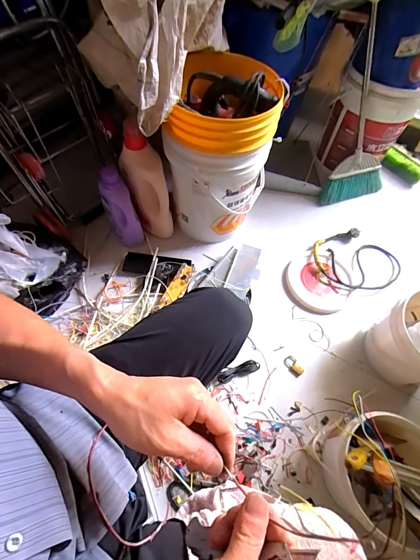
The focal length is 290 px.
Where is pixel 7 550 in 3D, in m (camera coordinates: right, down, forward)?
(-0.150, 0.200, 0.210)

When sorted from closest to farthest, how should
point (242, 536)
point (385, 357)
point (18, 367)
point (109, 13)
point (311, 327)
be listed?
1. point (242, 536)
2. point (18, 367)
3. point (109, 13)
4. point (385, 357)
5. point (311, 327)

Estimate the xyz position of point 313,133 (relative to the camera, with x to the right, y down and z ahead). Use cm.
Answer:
(44.1, -62.4, 122.4)

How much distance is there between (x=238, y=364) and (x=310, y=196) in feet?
2.490

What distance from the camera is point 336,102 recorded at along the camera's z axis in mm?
1049

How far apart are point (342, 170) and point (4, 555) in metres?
1.263

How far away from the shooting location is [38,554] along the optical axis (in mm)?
222

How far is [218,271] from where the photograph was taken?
0.943m

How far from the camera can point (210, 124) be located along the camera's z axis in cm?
62.9

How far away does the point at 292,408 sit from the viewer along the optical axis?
77.3 cm

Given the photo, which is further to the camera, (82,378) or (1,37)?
(1,37)

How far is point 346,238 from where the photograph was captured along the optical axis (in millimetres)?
1067

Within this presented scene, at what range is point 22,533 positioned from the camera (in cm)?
22.2

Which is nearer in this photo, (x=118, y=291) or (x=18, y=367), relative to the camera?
(x=18, y=367)

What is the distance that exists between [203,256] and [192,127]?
0.440 m

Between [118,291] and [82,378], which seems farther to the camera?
[118,291]

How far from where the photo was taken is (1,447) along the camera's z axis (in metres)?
0.237

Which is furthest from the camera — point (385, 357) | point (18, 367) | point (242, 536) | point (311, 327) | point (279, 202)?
point (279, 202)

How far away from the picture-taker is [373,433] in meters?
0.680

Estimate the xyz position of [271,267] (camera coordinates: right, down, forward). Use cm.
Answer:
(20.4, -4.3, 96.1)

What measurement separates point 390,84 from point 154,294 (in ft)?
3.453

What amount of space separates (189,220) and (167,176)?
0.255 meters

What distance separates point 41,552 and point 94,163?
1.063m
